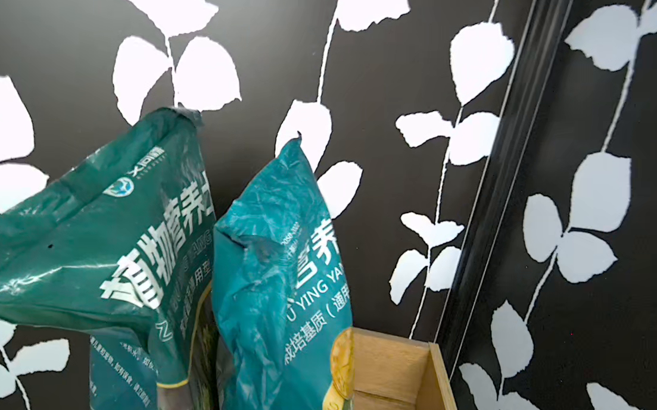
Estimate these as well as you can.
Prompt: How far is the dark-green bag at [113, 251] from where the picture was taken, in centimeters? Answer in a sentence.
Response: The camera is separated from the dark-green bag at [113, 251] by 19.8 cm.

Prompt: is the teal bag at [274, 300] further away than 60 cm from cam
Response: no

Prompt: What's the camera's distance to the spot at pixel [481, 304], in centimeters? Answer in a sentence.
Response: Relative to the camera, the spot at pixel [481, 304] sits at a depth of 68.6 cm.

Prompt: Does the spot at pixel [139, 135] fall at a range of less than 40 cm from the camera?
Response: yes

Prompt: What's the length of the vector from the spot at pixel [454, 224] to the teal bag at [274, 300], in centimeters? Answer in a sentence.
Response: The Euclidean distance from the spot at pixel [454, 224] to the teal bag at [274, 300] measures 48.1 cm.

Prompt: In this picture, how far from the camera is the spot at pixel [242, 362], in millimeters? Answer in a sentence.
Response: The camera sees the spot at pixel [242, 362] at a depth of 250 mm.

